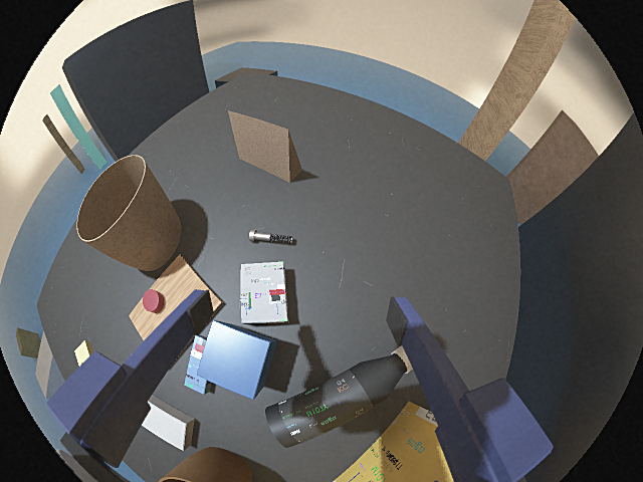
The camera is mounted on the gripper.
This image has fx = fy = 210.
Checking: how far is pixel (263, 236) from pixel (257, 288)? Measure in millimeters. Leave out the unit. 70
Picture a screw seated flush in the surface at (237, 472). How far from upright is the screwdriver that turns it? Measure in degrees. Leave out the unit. 85
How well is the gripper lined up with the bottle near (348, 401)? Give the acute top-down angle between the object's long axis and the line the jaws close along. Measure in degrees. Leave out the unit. 29
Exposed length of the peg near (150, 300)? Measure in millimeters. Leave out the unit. 12
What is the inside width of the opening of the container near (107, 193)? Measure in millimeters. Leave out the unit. 117
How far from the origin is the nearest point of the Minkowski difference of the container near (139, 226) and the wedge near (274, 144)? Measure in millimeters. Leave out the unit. 133
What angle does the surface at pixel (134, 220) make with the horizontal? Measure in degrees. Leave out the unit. 89
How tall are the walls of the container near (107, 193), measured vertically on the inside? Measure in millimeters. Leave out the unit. 112
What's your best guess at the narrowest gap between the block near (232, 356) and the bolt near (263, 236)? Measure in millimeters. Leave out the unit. 104
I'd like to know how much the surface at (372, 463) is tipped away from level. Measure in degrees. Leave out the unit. 90
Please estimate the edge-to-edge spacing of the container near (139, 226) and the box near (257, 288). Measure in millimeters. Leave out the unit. 110
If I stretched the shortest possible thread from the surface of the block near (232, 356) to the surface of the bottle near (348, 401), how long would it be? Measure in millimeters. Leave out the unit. 19
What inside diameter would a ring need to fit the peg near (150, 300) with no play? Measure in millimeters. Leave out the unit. 29
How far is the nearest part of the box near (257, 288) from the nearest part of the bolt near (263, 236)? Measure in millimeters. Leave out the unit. 31
